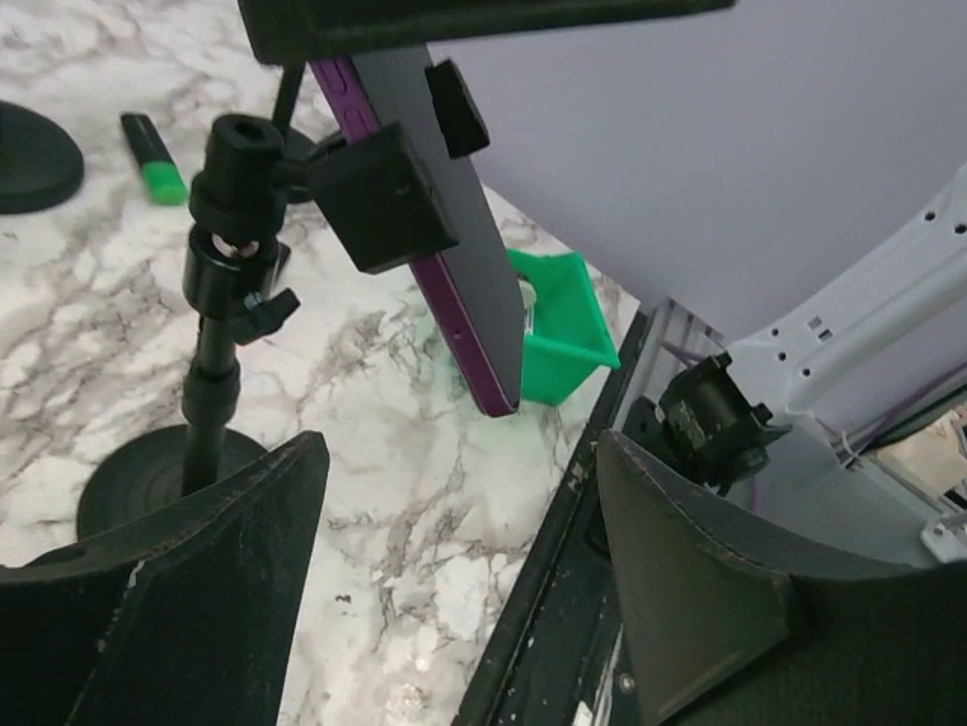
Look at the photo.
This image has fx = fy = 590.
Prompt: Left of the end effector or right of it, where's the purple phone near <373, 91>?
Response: left

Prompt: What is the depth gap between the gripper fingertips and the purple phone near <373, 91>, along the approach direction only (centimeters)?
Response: 4.1cm

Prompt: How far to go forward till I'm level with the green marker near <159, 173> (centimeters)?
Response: 34.1cm

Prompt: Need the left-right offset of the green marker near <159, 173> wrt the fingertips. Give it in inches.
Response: 10.1in left

